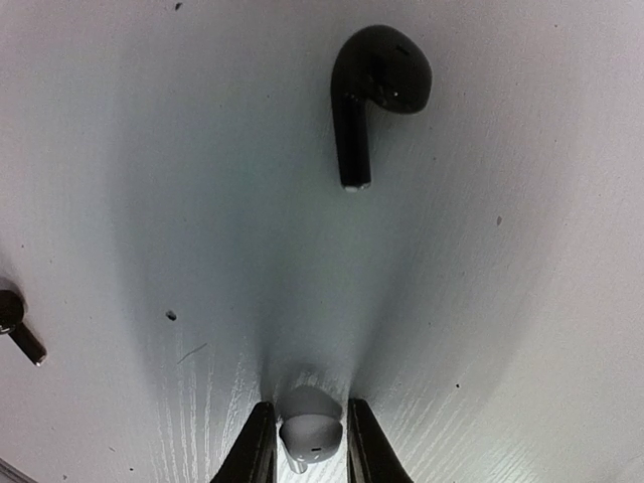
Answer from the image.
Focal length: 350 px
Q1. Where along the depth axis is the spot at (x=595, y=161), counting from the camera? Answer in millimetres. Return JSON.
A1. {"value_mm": 65}

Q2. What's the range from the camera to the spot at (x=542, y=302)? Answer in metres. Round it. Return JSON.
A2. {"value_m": 0.08}

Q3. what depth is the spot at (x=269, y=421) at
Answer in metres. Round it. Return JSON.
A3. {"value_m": 0.08}

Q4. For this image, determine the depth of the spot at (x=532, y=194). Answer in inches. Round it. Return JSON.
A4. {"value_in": 3}

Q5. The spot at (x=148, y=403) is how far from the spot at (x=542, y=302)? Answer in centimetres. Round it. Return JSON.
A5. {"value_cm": 13}

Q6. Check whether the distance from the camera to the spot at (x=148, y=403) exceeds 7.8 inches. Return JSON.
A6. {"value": false}

